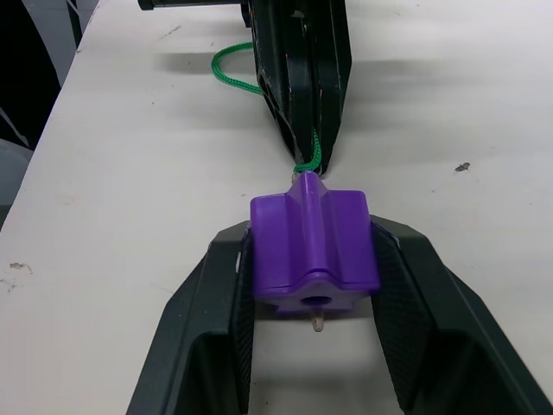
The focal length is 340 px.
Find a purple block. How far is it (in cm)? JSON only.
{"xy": [314, 242], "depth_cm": 7.5}
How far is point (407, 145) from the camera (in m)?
0.129
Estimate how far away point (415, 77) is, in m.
0.152
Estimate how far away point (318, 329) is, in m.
0.090
